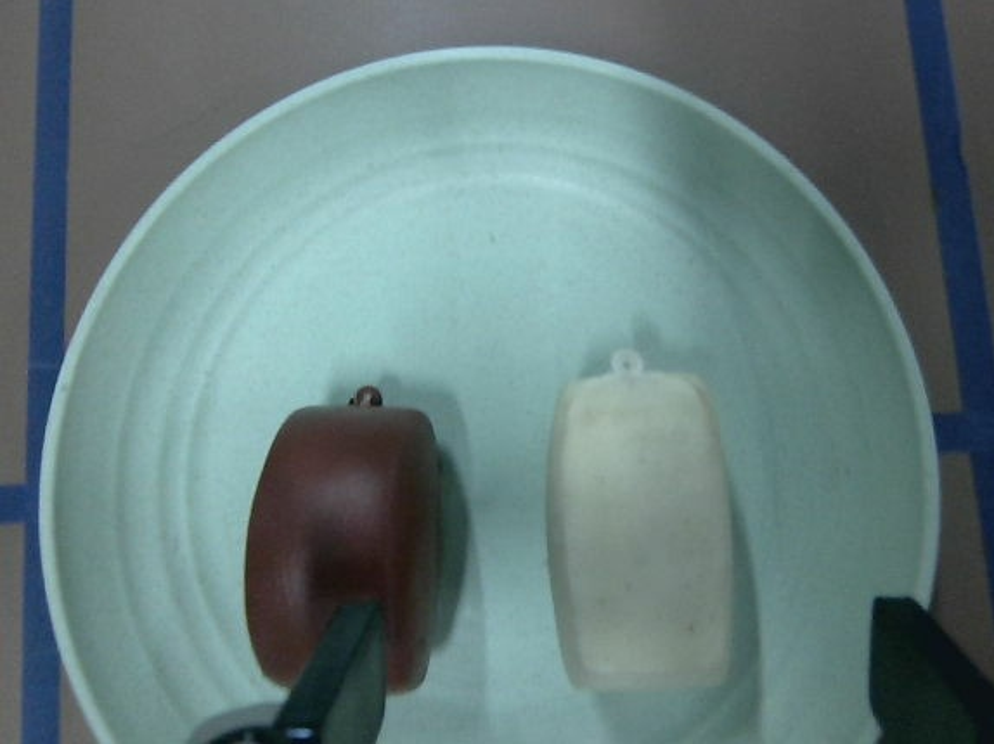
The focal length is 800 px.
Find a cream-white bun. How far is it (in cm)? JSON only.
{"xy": [641, 526], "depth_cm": 15.6}
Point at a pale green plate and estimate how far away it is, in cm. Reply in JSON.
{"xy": [487, 208], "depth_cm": 20.8}
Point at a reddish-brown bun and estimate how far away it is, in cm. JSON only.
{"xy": [348, 538], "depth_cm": 16.3}
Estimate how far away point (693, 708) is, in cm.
18.9
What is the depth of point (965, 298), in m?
0.20
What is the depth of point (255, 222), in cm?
20.1
